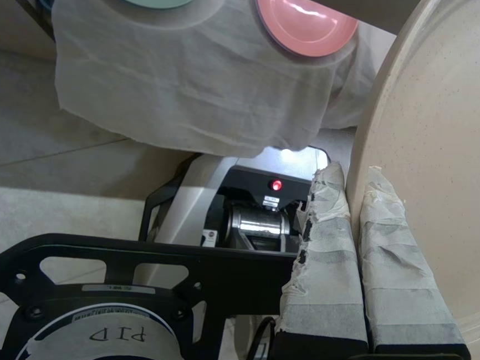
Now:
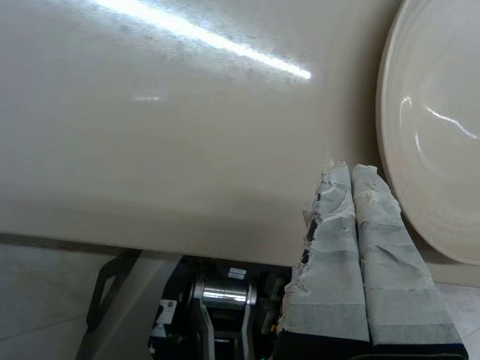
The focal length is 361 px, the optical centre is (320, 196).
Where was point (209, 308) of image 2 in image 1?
[248, 236]
